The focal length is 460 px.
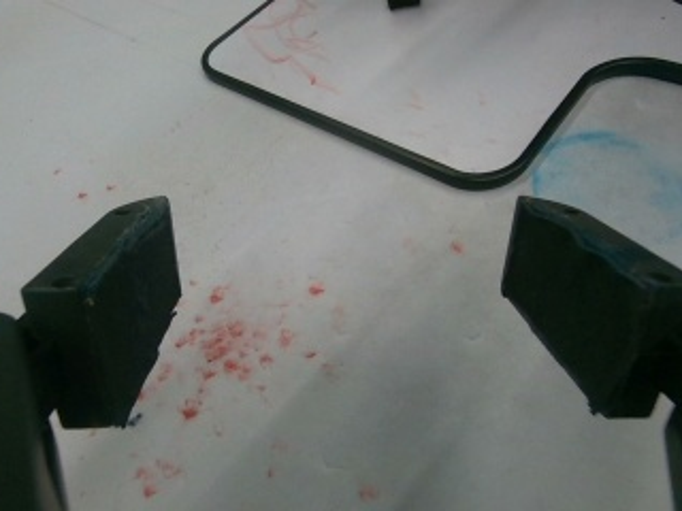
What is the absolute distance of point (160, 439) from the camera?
0.125m

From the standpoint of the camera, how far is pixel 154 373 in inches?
5.35

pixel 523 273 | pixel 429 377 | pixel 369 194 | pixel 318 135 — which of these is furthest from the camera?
pixel 318 135

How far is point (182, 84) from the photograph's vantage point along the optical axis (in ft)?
0.709

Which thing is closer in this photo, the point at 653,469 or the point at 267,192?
the point at 653,469

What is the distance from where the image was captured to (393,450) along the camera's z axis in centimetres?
11.6

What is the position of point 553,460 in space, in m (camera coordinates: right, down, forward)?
(0.050, 0.048, 0.111)

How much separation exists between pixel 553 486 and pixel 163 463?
3.83 inches

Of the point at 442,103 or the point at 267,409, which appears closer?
the point at 267,409

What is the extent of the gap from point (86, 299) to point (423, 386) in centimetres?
8.7

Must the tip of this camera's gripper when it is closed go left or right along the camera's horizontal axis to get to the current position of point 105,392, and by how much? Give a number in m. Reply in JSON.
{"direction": "left", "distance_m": 0.039}

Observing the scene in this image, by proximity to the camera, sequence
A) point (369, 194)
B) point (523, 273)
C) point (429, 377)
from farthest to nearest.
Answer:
1. point (369, 194)
2. point (429, 377)
3. point (523, 273)

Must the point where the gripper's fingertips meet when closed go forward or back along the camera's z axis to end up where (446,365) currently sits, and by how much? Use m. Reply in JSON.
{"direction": "forward", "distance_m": 0.019}

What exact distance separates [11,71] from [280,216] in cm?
20.5

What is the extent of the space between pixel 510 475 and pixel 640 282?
6.0 centimetres

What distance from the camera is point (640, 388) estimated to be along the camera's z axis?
0.262 ft

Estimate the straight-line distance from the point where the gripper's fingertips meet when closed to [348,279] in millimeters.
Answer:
39

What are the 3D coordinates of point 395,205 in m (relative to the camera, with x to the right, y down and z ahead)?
(0.018, -0.017, 0.158)

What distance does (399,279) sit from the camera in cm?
14.3

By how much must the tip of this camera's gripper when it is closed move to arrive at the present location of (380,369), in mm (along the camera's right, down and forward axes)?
(11, 36, 20)

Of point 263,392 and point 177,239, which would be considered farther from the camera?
point 177,239

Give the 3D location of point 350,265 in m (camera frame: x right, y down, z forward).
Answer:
(0.003, 0.003, 0.148)

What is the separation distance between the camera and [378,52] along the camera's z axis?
0.202m

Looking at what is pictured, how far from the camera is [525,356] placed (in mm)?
125

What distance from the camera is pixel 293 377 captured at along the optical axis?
13.0 centimetres

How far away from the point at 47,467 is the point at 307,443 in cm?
7.7

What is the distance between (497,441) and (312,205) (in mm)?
94
